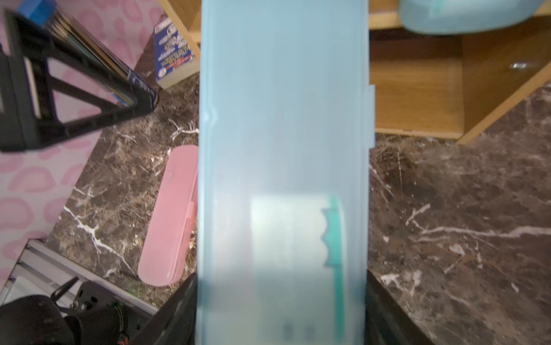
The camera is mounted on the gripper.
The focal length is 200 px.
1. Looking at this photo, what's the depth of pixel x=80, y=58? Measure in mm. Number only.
118
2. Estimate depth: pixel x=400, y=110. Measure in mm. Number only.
274
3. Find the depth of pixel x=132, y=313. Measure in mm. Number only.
297
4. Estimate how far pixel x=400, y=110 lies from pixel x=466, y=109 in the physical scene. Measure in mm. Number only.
70
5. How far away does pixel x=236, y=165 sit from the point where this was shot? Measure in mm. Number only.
87
